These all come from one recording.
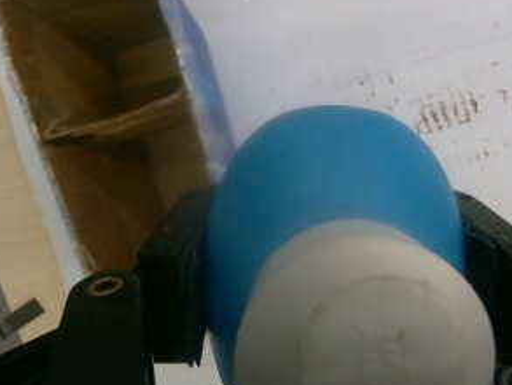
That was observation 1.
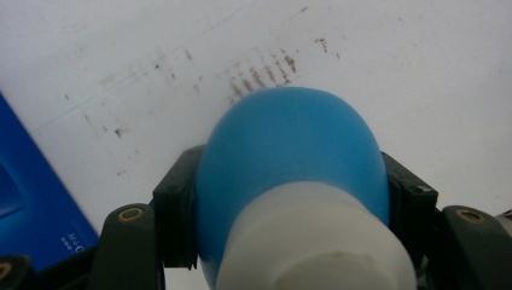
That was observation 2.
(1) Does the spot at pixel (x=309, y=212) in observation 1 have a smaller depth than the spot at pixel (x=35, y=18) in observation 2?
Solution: yes
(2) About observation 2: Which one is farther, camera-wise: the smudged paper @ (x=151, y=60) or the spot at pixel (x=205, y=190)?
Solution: the smudged paper @ (x=151, y=60)
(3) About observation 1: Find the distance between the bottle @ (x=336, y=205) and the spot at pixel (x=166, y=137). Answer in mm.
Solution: 355 mm
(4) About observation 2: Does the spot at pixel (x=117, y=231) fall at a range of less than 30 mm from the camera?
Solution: no
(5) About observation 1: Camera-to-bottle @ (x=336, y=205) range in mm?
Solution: 75 mm
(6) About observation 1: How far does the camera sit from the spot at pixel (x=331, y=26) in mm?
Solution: 386 mm
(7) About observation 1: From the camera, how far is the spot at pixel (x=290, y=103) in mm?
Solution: 398 mm
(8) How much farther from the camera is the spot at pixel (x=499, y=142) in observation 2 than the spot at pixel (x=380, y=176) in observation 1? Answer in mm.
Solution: 179 mm
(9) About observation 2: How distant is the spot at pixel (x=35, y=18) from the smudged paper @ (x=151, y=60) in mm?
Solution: 110 mm
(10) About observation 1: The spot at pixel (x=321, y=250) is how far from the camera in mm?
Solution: 63 mm
